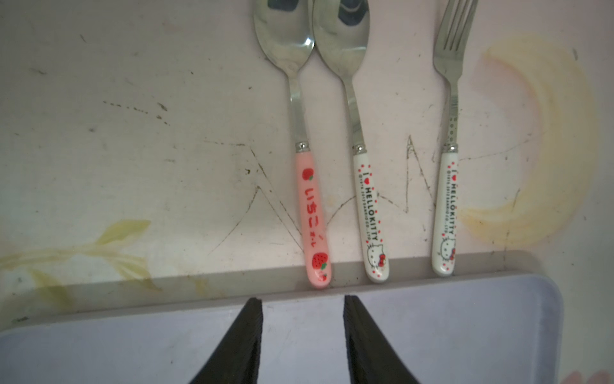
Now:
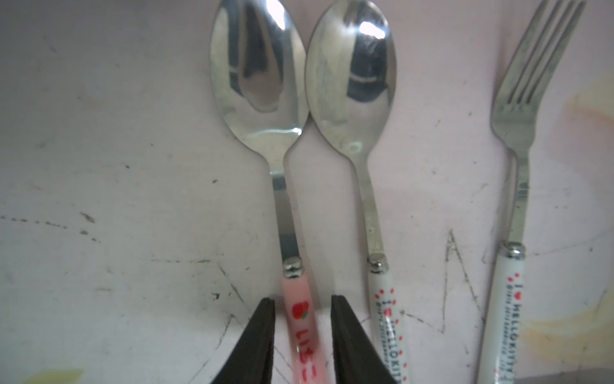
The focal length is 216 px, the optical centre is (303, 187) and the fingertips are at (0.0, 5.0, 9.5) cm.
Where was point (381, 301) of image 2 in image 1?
[362, 173]
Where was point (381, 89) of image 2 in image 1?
[361, 16]
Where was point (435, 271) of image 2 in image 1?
[400, 165]
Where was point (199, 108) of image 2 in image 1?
[242, 36]
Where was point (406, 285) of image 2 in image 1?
[380, 174]
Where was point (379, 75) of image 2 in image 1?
[360, 4]
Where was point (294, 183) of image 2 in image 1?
[303, 93]
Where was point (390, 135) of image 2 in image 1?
[367, 64]
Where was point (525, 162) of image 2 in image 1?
[455, 87]
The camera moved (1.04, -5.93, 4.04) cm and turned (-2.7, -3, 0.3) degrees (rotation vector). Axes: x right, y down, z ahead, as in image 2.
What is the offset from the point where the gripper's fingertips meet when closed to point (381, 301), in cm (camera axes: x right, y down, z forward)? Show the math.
Same point in image 1: (362, 173)
Lens distortion: small
With the camera's turn undone = (362, 173) rotated by (2.7, 3, -0.3) degrees = (375, 162)
Shift in y = 162 - 301 = -139 px
Pixels from centre = 162 - 187 = -25 px
Depth = (focal length · move down - pixels from centre · move ahead) / shift = (216 · (-5.93) - (-25) · 4.04) / (-139) = (-1280.88 - (-101)) / (-139) = -1179.88 / (-139) = 8.5 cm
Right of the camera ≈ 3.1 cm
Down from the camera ≈ 4.2 cm
From the fingertips = (right, down, depth) - fingertips = (3.1, 4.2, 8.5) - (0.0, 5.0, 9.5) = (3.1, -0.8, -1.0) cm
Would the fingertips close on that exact spot? maybe
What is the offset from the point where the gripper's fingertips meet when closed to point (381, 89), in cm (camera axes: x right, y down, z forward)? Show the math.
Same point in image 1: (361, 16)
Lens distortion: small, but non-square pixels can throw off triangulation
Depth by eye ≈ 8.0 cm
Right of the camera ≈ 2.9 cm
Down from the camera ≈ -3.4 cm
From the fingertips = (right, down, depth) - fingertips = (2.9, -3.4, 8.0) - (0.0, 5.0, 9.5) = (2.9, -8.4, -1.5) cm
Would the fingertips close on that exact spot? no
